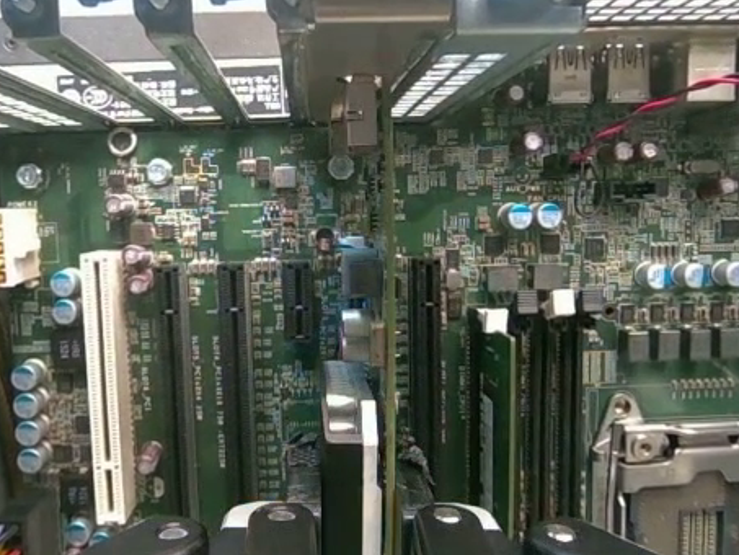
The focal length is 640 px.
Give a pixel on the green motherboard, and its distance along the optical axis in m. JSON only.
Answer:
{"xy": [225, 276], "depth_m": 0.203}

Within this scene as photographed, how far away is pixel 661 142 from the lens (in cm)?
21.3

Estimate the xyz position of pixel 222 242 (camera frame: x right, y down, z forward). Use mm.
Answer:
(-48, -11, 205)

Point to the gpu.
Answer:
(353, 521)

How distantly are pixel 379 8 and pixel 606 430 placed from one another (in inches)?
6.82

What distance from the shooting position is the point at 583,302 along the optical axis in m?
0.198

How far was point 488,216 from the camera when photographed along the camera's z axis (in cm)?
21.3

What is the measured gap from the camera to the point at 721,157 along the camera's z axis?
21.8cm

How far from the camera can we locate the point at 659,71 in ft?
0.650

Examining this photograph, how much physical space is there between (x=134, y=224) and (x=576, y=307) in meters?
0.140

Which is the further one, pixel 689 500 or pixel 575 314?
pixel 689 500

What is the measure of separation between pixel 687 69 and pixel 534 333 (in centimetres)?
9.0

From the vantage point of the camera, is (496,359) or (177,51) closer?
(177,51)

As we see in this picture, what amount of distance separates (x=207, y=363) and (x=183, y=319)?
1.7cm

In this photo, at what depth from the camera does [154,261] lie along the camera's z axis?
203 mm

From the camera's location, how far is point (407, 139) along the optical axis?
0.208m

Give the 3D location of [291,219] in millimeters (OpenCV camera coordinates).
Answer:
(-26, -19, 207)

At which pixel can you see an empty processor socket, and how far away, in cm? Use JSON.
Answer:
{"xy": [697, 479], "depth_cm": 22.6}

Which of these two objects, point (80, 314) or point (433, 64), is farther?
point (80, 314)

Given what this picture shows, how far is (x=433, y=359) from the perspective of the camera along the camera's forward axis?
0.212 metres
